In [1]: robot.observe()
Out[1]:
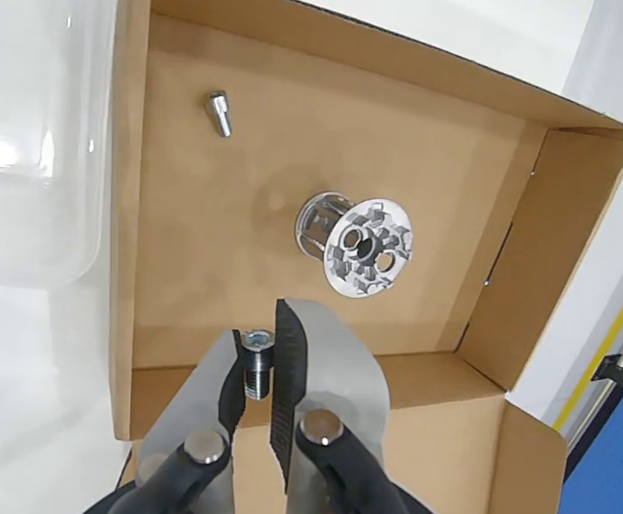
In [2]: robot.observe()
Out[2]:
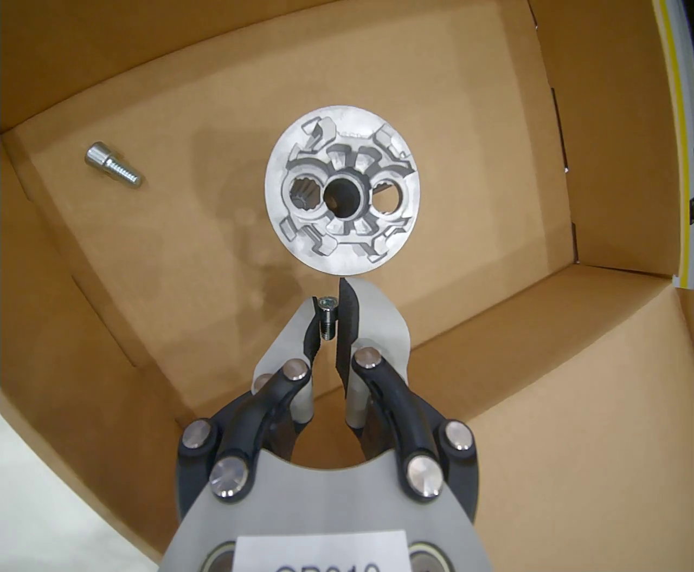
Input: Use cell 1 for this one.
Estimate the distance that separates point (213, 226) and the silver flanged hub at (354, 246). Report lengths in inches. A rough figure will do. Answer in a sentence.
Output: I get 3 inches.
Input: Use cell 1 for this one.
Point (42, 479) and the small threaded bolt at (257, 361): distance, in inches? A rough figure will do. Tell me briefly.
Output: About 11 inches.
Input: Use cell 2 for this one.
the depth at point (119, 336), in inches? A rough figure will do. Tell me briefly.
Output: Around 5 inches.
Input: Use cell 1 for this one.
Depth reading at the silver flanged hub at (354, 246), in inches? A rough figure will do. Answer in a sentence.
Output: It's 10 inches away.
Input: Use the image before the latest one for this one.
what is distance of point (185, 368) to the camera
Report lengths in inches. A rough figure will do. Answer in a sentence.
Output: That's 11 inches.
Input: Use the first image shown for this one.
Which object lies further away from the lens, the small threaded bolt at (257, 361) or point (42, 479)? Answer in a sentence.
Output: Point (42, 479) is the more distant one.
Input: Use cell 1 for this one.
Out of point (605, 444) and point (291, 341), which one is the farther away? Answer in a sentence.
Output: Point (605, 444) is further away.
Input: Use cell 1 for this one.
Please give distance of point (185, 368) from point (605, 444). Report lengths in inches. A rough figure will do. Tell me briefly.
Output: About 84 inches.
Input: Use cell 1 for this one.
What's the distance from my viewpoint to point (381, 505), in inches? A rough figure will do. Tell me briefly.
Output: About 3 inches.
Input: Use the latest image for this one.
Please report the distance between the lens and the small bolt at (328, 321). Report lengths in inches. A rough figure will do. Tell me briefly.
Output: 5 inches.
